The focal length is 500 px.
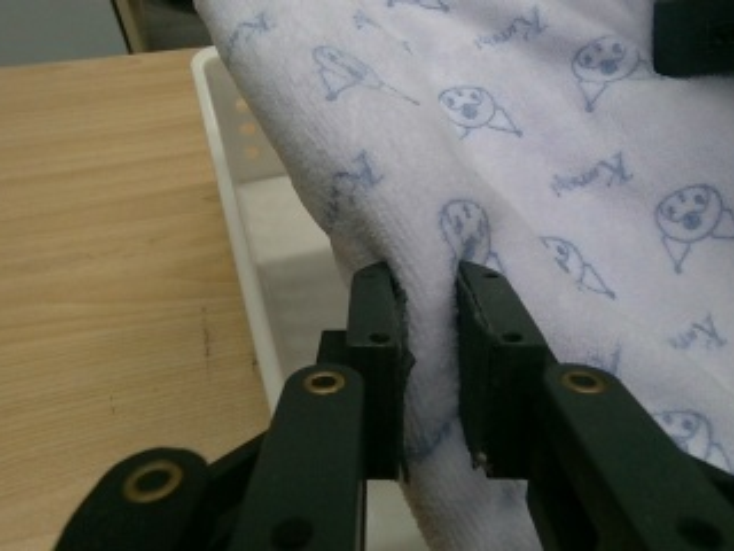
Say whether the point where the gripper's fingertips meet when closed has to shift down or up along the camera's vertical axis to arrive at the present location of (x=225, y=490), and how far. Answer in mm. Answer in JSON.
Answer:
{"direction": "down", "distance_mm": 21}

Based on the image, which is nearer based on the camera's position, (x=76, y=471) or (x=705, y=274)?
(x=705, y=274)

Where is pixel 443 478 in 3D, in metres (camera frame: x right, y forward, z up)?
(0.014, 0.091, -0.037)

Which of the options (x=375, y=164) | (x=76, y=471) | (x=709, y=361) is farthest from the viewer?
(x=76, y=471)

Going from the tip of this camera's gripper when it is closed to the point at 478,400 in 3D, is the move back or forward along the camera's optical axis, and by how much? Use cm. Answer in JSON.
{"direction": "back", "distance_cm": 3.0}

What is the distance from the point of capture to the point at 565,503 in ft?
0.227

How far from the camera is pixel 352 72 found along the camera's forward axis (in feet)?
0.374

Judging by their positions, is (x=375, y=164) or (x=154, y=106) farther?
(x=154, y=106)

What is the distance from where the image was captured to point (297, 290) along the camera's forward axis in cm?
26.2

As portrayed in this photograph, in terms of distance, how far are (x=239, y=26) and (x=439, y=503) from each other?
4.56 inches

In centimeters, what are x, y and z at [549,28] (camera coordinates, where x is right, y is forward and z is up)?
(6.2, 16.7, 8.4)

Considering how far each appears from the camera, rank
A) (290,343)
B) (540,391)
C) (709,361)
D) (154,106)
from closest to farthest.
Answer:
1. (540,391)
2. (709,361)
3. (290,343)
4. (154,106)

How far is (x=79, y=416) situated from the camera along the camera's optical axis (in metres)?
0.216

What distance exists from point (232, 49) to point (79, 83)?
0.322m

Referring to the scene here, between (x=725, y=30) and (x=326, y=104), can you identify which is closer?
(x=326, y=104)

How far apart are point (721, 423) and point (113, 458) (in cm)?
21.5

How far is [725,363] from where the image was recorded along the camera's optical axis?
0.140 meters

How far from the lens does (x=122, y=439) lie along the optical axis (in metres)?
0.211

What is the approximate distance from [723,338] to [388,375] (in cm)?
12.1

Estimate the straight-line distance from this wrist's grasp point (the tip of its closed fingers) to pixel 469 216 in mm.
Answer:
24

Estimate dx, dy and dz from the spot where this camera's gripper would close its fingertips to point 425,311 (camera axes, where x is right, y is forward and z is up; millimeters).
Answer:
(0, -17, 1)

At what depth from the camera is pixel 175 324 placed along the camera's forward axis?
0.811 ft

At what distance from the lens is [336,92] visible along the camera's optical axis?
0.105m

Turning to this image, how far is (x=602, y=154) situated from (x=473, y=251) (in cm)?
8.2

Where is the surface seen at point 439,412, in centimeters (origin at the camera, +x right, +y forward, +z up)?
(1.4, 9.4, -2.6)

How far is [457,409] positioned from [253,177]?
0.245 metres

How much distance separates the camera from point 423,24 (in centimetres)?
16.9
